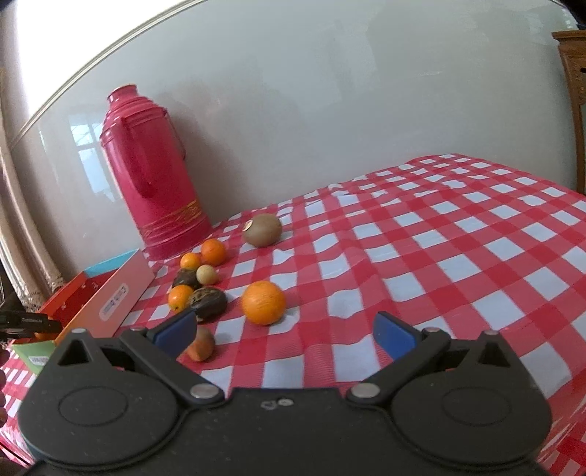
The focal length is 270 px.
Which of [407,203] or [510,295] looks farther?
[407,203]

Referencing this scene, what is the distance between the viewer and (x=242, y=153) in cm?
56.4

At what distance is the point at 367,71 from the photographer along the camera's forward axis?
48.2 cm

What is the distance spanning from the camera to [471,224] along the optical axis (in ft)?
0.823

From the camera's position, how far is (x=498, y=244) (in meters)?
0.202

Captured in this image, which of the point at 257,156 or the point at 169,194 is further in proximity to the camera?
the point at 257,156

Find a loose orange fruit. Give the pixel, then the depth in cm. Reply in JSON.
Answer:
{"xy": [264, 302], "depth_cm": 21.9}

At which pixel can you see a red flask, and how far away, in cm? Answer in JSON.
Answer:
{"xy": [154, 183], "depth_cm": 44.2}

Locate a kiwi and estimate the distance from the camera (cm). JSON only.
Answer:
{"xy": [263, 230], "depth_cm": 36.9}

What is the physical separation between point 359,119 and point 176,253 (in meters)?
0.467

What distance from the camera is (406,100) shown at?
0.502 metres

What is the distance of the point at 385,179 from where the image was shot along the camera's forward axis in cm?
48.6

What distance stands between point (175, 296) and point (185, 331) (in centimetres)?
18.2

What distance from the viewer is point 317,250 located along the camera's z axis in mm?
323

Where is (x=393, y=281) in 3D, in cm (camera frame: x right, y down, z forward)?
(9.2, 2.8, 22.1)

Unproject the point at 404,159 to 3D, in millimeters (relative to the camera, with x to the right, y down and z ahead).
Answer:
(269, -203, 557)

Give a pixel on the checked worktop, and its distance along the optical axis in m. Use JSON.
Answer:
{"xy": [440, 238], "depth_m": 0.251}

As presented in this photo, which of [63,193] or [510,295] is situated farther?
[63,193]

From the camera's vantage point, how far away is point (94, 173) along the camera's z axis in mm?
575

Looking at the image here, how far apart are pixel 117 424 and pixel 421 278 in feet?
0.746

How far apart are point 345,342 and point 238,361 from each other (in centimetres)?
8.5
